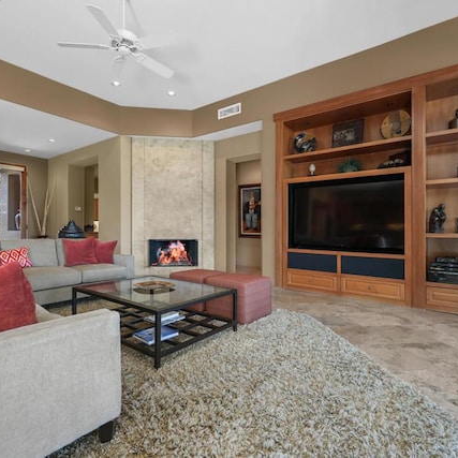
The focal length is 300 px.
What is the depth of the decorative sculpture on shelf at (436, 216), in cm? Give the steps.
Opposite edges: (441, 203), (435, 233)
Real size ~ 36.2 cm
Size in pixels = sqrt((441 - 435)**2 + (233 - 203)**2) = 31 px
Distance from the camera = focal length * real size / size in pixels = 300 * 36.2 / 31 = 350.3 cm
